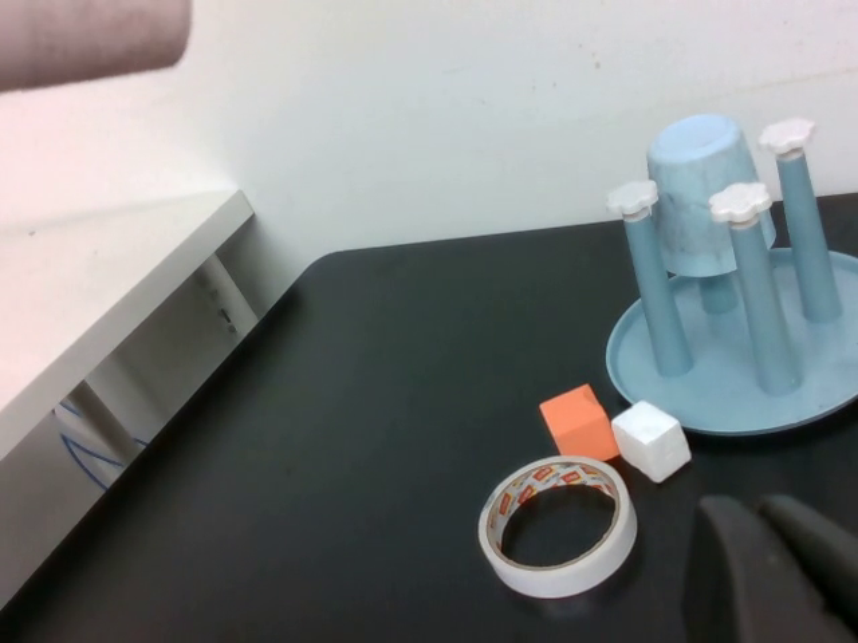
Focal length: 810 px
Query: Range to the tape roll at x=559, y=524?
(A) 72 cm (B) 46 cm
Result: (B) 46 cm
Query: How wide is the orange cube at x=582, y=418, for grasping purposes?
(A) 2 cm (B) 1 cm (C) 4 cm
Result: (C) 4 cm
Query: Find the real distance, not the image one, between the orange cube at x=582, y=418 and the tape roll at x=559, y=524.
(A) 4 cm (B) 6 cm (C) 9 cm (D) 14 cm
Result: (B) 6 cm
